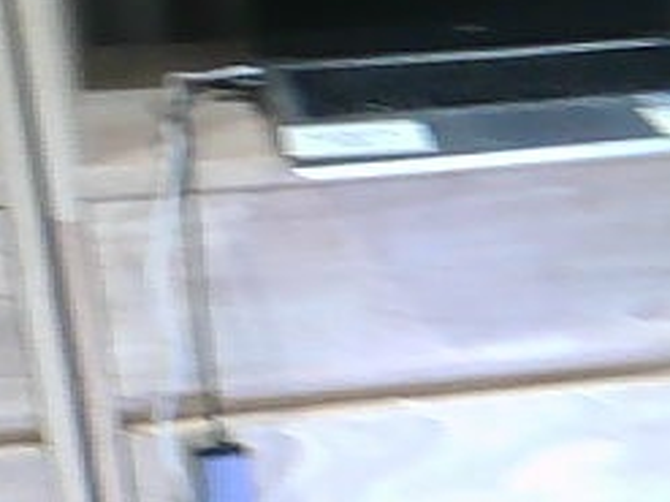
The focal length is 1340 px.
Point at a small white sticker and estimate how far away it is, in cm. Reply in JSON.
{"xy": [383, 137], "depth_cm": 78.0}
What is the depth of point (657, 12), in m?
0.974
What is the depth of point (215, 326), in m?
0.759
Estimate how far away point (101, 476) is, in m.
0.792
